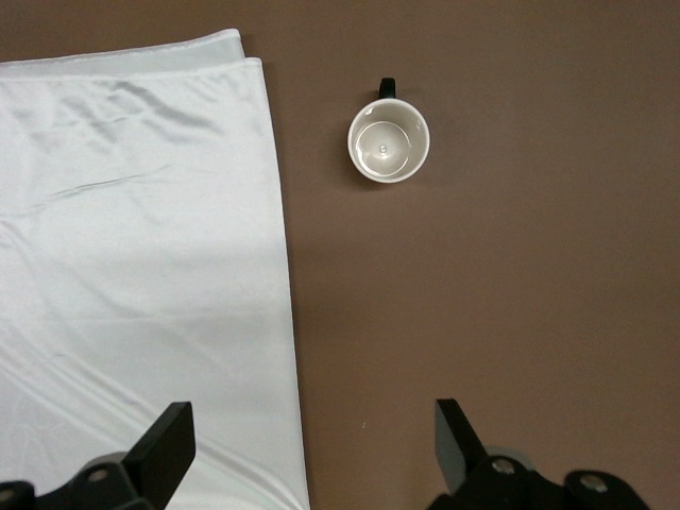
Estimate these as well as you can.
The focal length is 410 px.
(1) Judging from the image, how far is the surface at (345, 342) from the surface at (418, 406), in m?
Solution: 0.146 meters.
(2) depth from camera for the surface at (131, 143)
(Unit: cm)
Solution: 56.1 centimeters.
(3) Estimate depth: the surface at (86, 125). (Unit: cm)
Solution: 55.9 centimeters.
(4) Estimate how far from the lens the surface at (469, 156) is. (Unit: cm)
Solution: 55.8 centimeters.
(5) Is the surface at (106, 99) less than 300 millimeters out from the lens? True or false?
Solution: False.
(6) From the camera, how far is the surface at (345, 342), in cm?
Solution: 59.9 centimeters.
